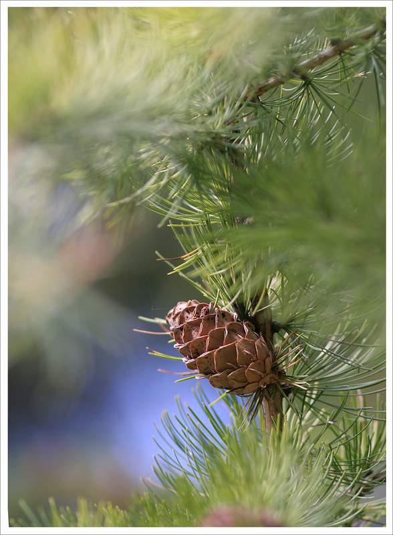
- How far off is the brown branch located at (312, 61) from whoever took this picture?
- about 13.8 cm
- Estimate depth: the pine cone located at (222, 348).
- about 14.7 cm
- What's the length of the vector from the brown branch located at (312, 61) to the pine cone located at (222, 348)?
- about 7.2 cm
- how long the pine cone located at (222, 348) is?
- about 3.2 cm
